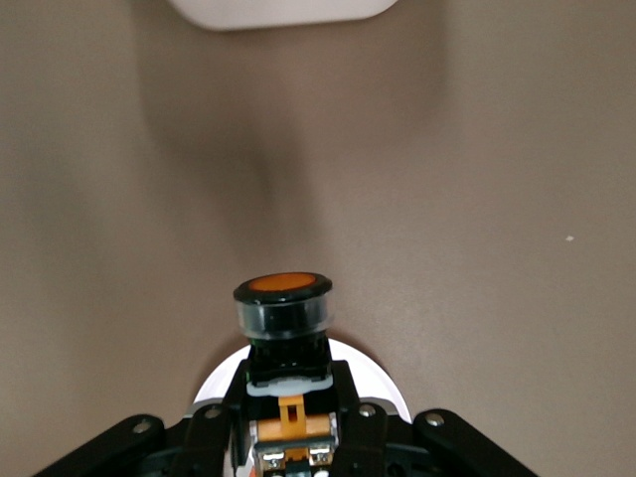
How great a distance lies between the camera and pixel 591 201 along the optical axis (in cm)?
31.8

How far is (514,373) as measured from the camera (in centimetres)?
32.3

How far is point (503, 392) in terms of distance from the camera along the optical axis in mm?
323

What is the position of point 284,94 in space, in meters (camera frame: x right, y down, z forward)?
(-0.029, -0.120, 0.318)

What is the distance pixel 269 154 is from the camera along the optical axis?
1.048ft

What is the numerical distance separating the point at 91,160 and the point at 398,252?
269 mm

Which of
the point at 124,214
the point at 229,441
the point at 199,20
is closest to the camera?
the point at 229,441

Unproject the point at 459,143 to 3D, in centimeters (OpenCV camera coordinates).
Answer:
(11.6, -8.0, 31.8)

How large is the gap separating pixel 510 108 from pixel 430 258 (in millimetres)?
141

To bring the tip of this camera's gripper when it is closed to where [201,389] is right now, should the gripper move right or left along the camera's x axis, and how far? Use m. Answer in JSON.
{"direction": "left", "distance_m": 0.084}

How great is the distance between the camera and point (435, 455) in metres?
0.097

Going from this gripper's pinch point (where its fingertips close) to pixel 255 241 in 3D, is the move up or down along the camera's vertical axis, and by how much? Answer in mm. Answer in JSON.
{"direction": "up", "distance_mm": 58}

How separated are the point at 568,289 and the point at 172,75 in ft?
1.239

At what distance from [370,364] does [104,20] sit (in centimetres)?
35.8

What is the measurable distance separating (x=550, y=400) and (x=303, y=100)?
327 mm

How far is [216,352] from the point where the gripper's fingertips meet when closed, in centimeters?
18.1

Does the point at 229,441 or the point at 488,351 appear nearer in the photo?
the point at 229,441

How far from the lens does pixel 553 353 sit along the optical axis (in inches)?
12.68

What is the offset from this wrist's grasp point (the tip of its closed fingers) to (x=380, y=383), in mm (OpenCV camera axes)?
(60, 57, 150)

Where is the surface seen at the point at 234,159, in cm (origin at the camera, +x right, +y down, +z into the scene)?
(-7.2, -6.7, 32.0)

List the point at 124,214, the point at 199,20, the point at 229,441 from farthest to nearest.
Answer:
1. the point at 124,214
2. the point at 199,20
3. the point at 229,441

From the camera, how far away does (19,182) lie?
322mm

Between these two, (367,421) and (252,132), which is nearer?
(367,421)

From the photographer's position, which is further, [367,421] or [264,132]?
[264,132]

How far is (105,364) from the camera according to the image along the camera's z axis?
1.067ft

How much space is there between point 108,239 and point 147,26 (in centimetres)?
18.1

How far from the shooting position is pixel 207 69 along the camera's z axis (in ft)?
1.042
